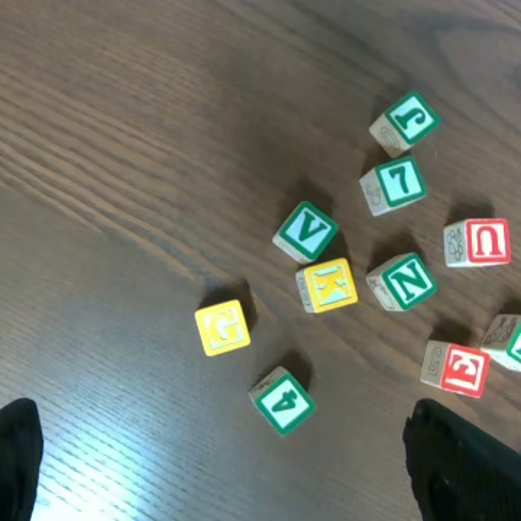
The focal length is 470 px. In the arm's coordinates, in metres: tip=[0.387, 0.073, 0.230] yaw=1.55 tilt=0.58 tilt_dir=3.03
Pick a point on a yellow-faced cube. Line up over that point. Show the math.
Yellow-faced cube: at (222, 327)
Spot straight below the gripper: (197, 348)
Error right in the image ≈ 0.015 m
Error up in the image ≈ 0.015 m
Image right, in the arm's axes = (cos(yaw), sin(yaw)) = (cos(1.55), sin(1.55)) = (0.021, 1.000)
Image up, in the arm's axes = (-sin(yaw), cos(yaw)) = (-1.000, 0.021)
Move = error right × image right + error up × image up = 0.015 × (0.021, 1.000) + 0.015 × (-1.000, 0.021) = (-0.015, 0.015) m
New position = tip + move = (0.387, 0.073) + (-0.015, 0.015) = (0.372, 0.088) m
Distance to move = √((-0.015)² + 0.015²) = 0.021 m
Lined up already (within 0.02 m)? 0.021 ≥ 0.02, so no
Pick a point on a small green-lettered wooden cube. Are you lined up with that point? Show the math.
Small green-lettered wooden cube: at (280, 397)
Spot straight below the gripper: (197, 348)
Error right in the image ≈ 0.053 m
Error up in the image ≈ -0.028 m
Image right, in the arm's axes = (cos(yaw), sin(yaw)) = (cos(1.55), sin(1.55)) = (0.021, 1.000)
Image up, in the arm's axes = (-sin(yaw), cos(yaw)) = (-1.000, 0.021)
Move = error right × image right + error up × image up = 0.053 × (0.021, 1.000) + (-0.028) × (-1.000, 0.021) = (0.029, 0.052) m
New position = tip + move = (0.387, 0.073) + (0.029, 0.052) = (0.416, 0.125) m
Distance to move = √(0.029² + 0.052²) = 0.060 m
Lined up (within 0.02 m)? 0.060 ≥ 0.02, so no
